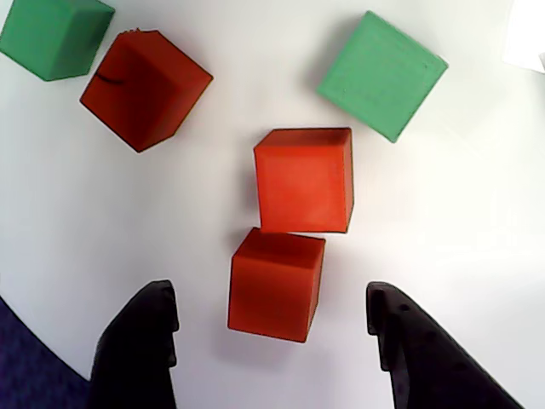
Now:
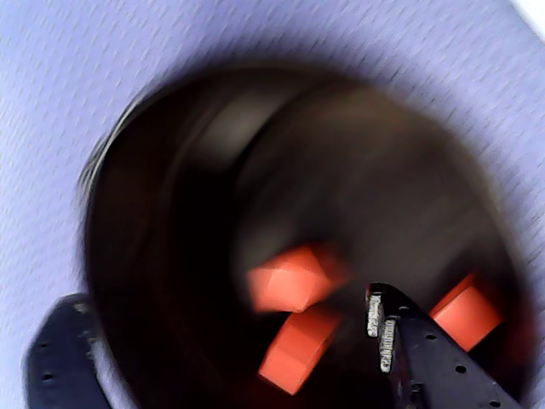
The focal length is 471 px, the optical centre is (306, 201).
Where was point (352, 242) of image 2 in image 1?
out of view
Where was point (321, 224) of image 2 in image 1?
out of view
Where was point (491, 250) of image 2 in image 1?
out of view
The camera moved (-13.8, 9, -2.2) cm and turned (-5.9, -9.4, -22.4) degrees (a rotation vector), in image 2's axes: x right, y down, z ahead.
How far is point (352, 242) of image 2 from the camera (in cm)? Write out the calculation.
Same point in image 1: out of view, so can't triangulate
Estimated depth ≈ 23.9 cm
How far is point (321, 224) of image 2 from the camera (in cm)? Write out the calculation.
Same point in image 1: out of view, so can't triangulate
Estimated depth ≈ 24.3 cm
